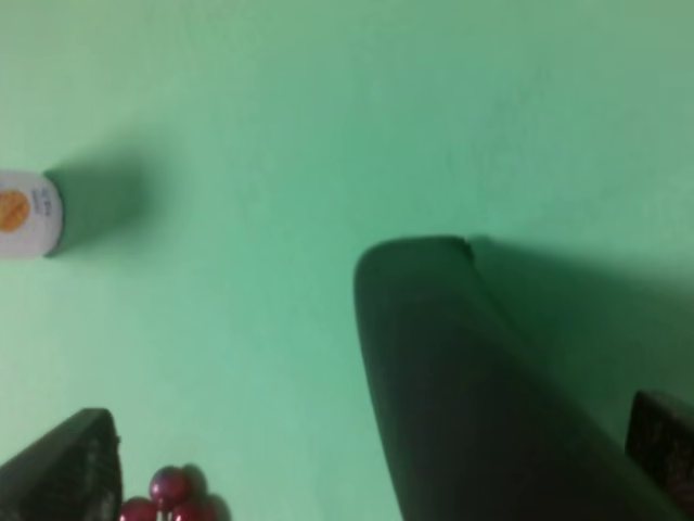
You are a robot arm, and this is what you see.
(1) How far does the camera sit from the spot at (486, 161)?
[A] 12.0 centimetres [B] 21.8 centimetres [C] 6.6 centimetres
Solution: B
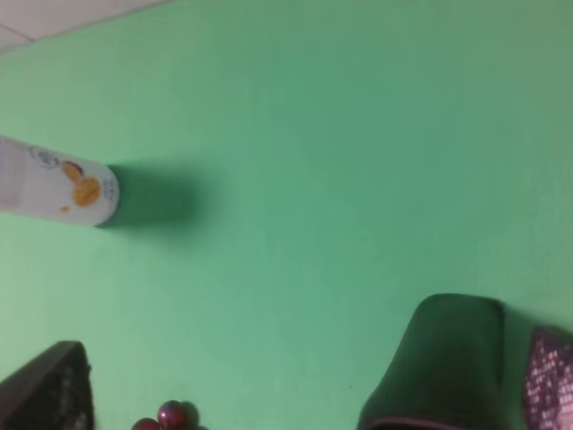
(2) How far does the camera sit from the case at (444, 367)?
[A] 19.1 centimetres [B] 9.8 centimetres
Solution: A
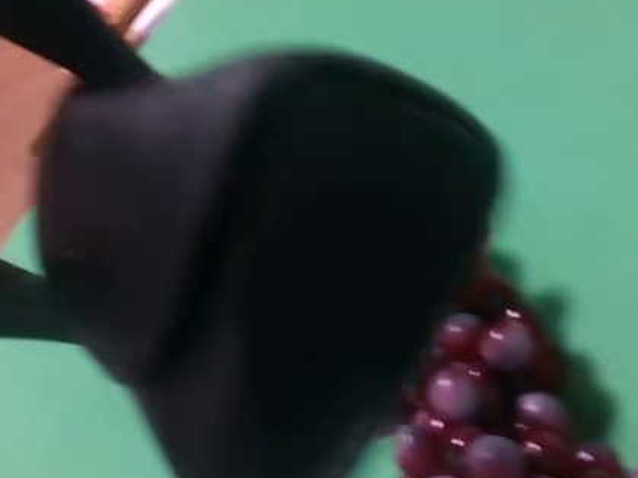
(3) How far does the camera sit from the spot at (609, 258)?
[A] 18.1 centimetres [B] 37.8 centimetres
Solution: B
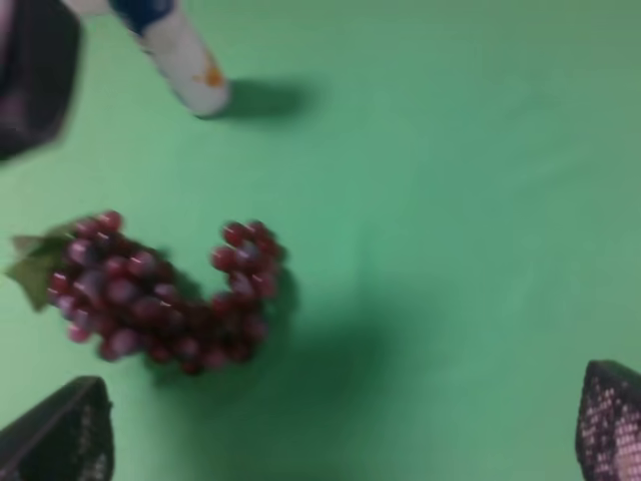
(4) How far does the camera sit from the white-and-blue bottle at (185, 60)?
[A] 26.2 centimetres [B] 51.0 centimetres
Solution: B
